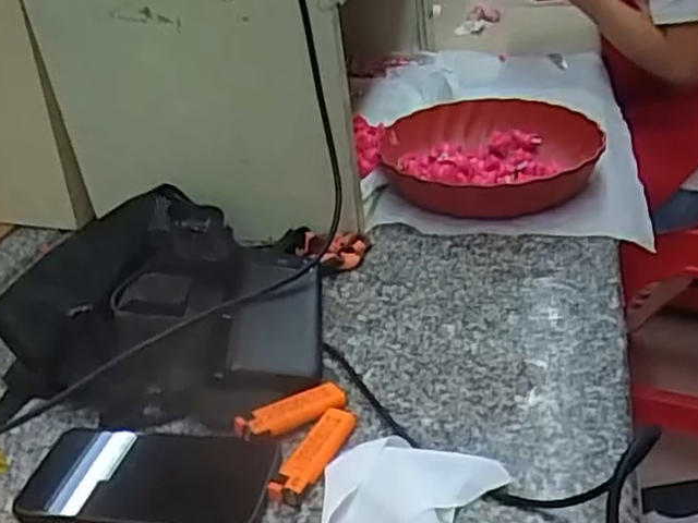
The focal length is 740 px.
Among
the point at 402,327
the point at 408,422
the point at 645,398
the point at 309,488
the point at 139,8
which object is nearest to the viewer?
the point at 309,488

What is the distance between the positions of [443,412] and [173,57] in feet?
1.476

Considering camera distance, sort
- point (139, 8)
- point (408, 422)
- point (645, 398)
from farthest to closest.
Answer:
point (645, 398) → point (139, 8) → point (408, 422)

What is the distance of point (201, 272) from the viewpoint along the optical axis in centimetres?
62.7

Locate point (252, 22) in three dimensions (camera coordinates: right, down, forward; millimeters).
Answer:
(-89, -223, 695)

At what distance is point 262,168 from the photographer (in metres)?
0.916

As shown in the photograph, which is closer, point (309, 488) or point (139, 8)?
point (309, 488)

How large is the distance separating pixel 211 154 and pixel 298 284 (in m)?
0.323

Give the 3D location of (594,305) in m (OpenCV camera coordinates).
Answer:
(0.211, 0.038, 0.628)

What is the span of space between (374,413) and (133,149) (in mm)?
493

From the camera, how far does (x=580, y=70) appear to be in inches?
45.54

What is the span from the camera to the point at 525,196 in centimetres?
74.3

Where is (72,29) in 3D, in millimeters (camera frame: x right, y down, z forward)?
(-270, -227, 740)

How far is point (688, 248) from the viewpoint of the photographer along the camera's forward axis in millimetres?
1194

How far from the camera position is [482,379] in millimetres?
561

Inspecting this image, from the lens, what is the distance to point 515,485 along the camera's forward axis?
0.470 meters

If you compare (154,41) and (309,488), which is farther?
(154,41)

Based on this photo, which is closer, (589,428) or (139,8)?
(589,428)

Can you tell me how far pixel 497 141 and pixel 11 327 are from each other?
576mm

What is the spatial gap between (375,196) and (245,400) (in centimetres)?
33.9

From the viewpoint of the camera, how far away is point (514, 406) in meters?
0.534

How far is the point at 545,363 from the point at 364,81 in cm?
67.6

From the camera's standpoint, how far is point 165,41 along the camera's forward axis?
730 millimetres
